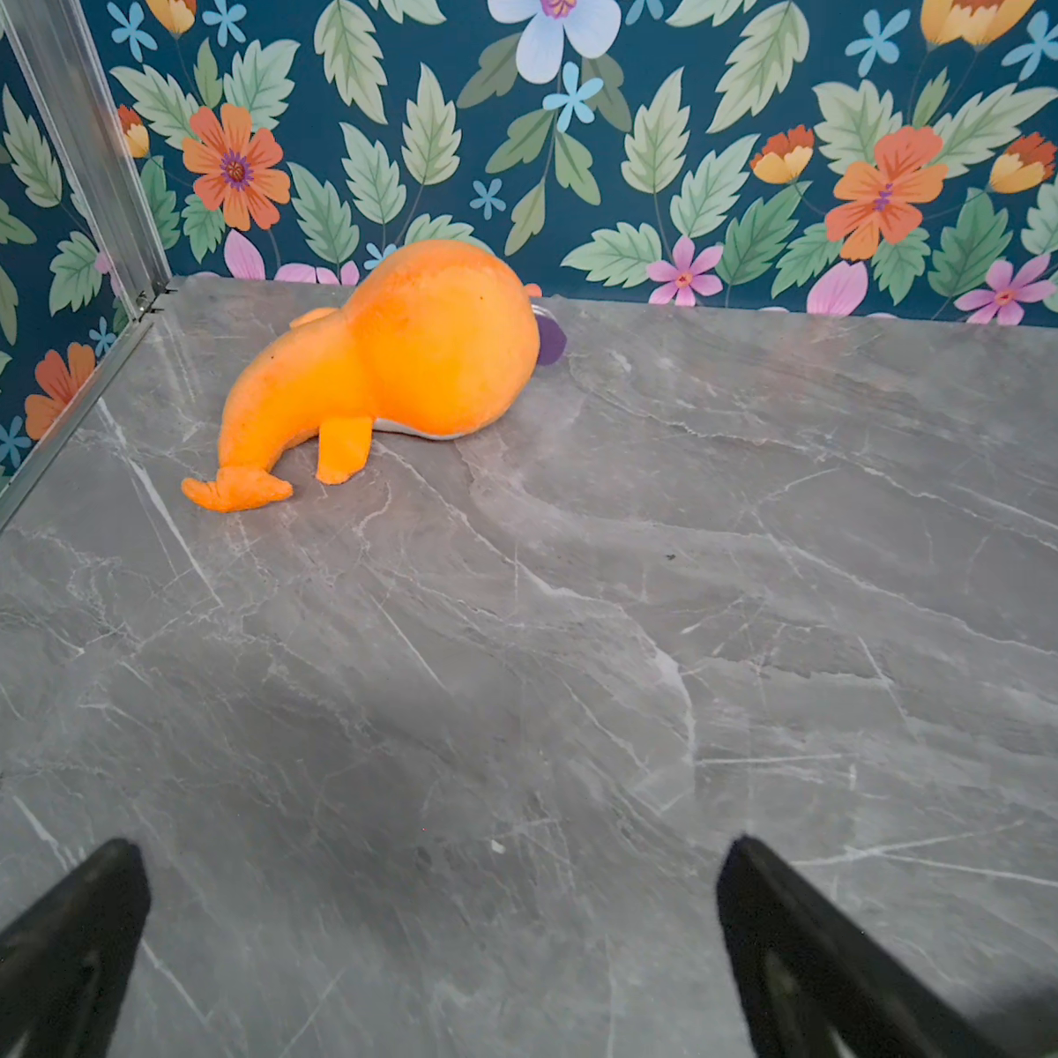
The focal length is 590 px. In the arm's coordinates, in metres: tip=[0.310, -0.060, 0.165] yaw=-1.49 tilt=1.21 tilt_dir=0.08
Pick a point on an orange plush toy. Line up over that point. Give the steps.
Orange plush toy: pixel (385, 368)
Going straight down, the gripper lands at: (442, 1000)
Error right in the image ≈ -0.032 m
Error up in the image ≈ 0.259 m
Image right, in the arm's axes = (cos(yaw), sin(yaw)) = (cos(-1.49), sin(-1.49)) = (0.081, -0.997)
Image up, in the arm's axes = (-sin(yaw), cos(yaw)) = (0.997, 0.081)
Move = error right * image right + error up * image up = -0.032 * (0.081, -0.997) + 0.259 * (0.997, 0.081) = (0.256, 0.053) m
Goal = tip + move = (0.310, -0.060) + (0.256, 0.053) = (0.566, -0.007) m
Distance to move = sqrt(0.256^2 + 0.053^2) = 0.261 m
Already lined up (within 0.02 m)? 0.261 >= 0.02, so no
